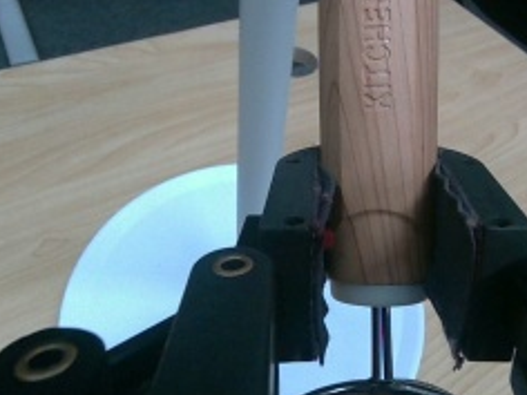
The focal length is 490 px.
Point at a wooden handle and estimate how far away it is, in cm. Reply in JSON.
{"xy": [378, 97], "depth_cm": 9.6}
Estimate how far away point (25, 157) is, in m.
0.344
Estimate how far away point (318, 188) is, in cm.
9.2
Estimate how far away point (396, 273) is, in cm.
9.6
